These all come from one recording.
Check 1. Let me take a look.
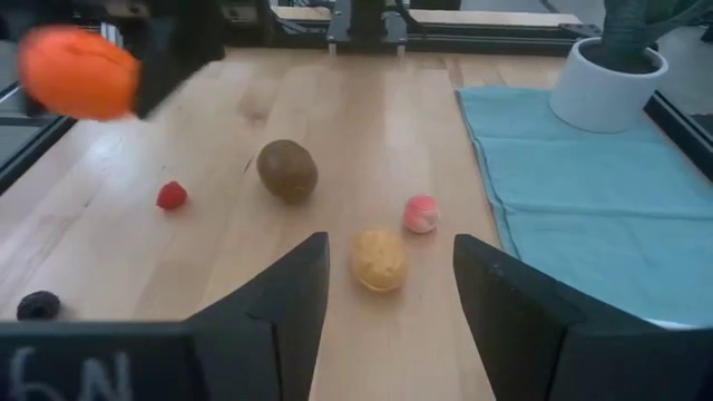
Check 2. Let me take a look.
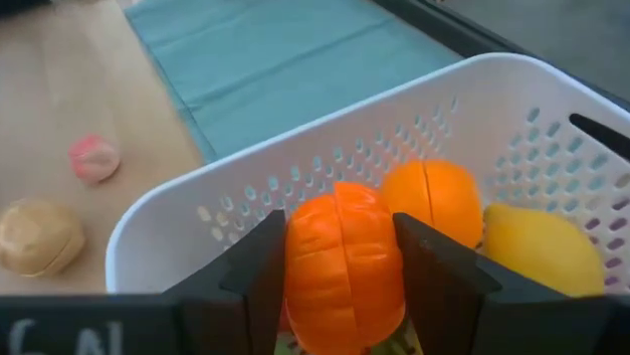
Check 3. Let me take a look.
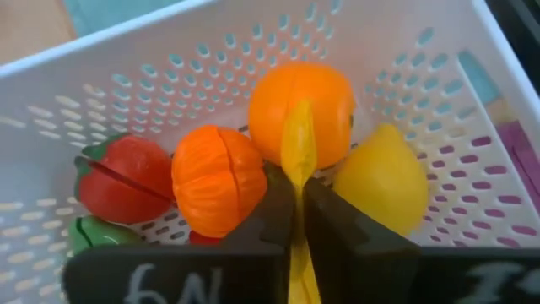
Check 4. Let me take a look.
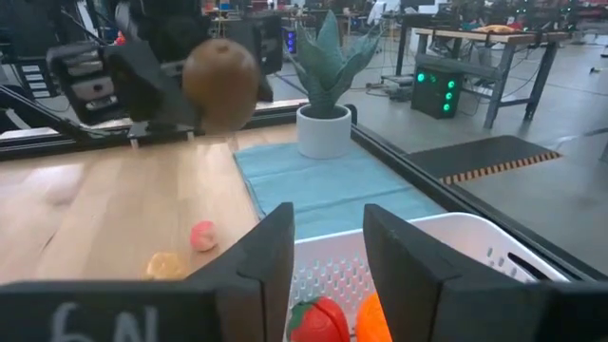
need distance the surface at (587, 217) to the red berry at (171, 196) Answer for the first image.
15.2 inches
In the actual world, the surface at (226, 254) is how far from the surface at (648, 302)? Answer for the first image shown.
13.3 inches
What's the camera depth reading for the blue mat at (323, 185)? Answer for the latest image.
18.5 inches
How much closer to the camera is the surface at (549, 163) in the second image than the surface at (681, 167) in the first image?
8.8 inches
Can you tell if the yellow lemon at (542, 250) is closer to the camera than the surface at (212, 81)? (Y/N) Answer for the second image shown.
Y
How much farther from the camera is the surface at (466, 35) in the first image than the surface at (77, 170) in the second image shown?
14.1 inches
